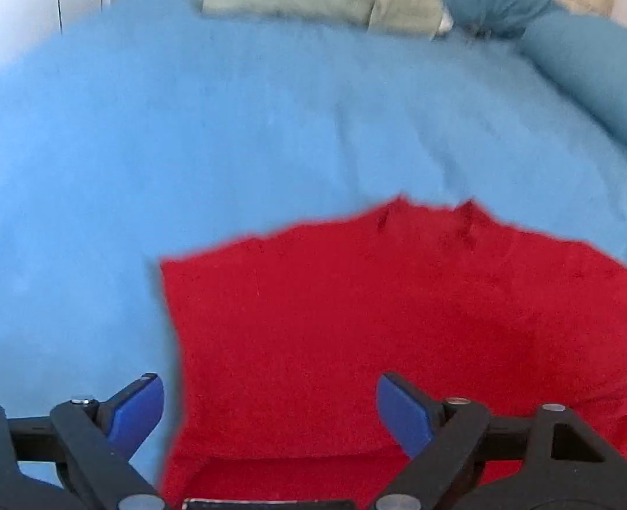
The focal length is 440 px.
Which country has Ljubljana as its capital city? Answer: Slovenia
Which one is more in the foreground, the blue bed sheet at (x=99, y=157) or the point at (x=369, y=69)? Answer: the blue bed sheet at (x=99, y=157)
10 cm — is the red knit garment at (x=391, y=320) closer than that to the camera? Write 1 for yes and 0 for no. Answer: 0
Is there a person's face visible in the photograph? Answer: No, no person's face is visible in the photograph.
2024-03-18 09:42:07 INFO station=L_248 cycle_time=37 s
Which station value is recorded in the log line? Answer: The recorded station value is L_248.
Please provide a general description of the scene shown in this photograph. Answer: A piece of red fabric lies spread out on a broad blue cloth surface that resembles a bed. Two dark gripper fingers with blue pads extend into the view from the bottom edge. Blue cushion-like items and a pale green folded fabric are visible towards the top.
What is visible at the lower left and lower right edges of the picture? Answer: Black gripper fingers with blue pads
